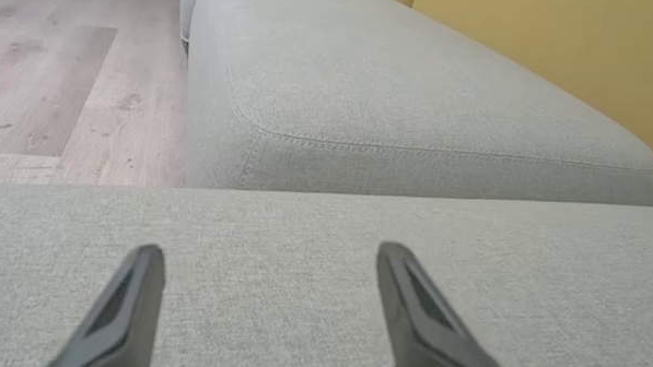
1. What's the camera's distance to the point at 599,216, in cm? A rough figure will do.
39 cm or so.
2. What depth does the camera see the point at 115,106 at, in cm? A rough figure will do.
I'd say 136 cm.
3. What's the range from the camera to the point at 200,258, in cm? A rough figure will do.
24 cm.
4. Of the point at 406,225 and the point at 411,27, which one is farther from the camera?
The point at 411,27 is further away.
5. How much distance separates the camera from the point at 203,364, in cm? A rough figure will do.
Depth: 18 cm.
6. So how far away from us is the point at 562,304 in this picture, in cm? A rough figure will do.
About 26 cm from the camera.
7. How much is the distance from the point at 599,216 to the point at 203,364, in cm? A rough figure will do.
31 cm
